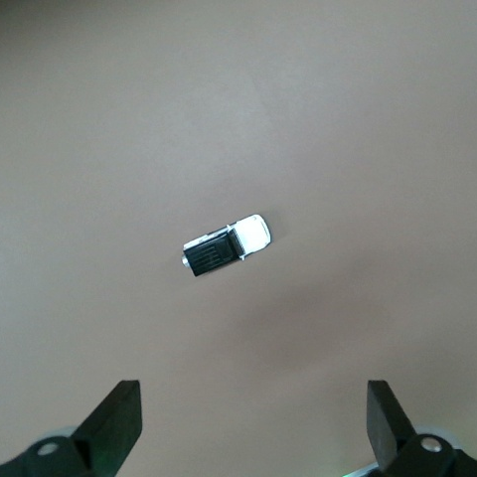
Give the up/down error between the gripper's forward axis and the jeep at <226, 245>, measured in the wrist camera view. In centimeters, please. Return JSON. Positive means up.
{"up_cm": 2.4}

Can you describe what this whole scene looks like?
A small white and black toy vehicle sits near the middle of a plain, greyish-beige surface. Two dark gripper fingers reach in from the bottom left and bottom right corners. The rest of the surface is mostly bare, with some soft shadows.

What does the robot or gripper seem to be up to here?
It may be getting ready to pick up the small toy vehicle, though the photo alone doesn't confirm it.

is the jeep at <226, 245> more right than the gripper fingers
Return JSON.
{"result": false}

